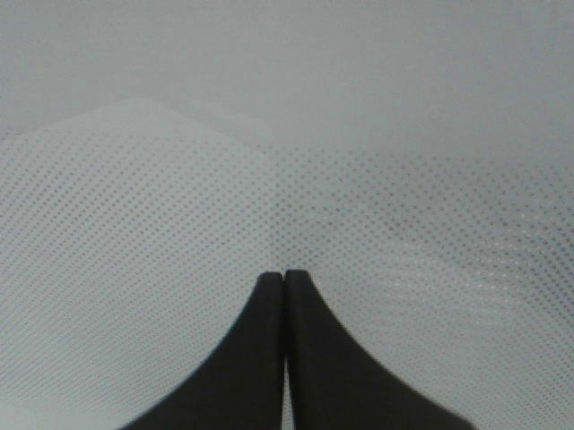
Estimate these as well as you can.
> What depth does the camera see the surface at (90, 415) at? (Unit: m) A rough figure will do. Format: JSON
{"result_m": 0.25}
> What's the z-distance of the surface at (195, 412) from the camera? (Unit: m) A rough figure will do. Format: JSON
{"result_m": 0.06}
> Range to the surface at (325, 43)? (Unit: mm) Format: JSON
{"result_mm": 169}
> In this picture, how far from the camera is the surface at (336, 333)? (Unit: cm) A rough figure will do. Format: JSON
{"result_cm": 9}
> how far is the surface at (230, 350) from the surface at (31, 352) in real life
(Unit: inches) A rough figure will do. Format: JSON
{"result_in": 8}
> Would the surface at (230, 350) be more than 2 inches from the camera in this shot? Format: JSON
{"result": true}
